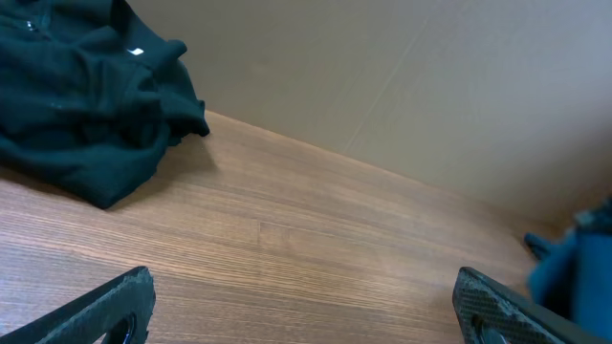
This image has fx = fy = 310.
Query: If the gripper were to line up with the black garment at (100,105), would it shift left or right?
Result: left
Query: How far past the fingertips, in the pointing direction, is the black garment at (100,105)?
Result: about 22.7 cm
